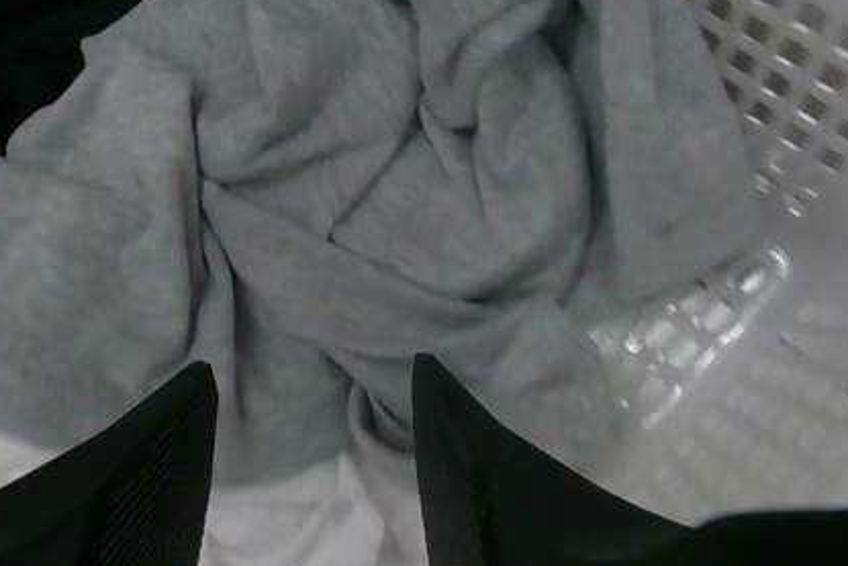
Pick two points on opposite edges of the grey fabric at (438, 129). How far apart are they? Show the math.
Real size ≈ 21.8 cm
Endpoints: (21, 129), (738, 129)
Size in pixels = 738 − 21 = 717 px
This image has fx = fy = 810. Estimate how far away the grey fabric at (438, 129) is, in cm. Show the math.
Depth = focal length × real size / size in pixels = 810 × 21.8 / 717 = 24.6 cm
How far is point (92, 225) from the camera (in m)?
0.247
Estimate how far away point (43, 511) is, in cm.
8.1
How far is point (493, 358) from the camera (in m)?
0.227
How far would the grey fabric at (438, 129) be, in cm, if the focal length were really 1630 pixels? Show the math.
Depth = focal length × real size / size in pixels = 1630 × 21.8 / 717 = 49.6 cm
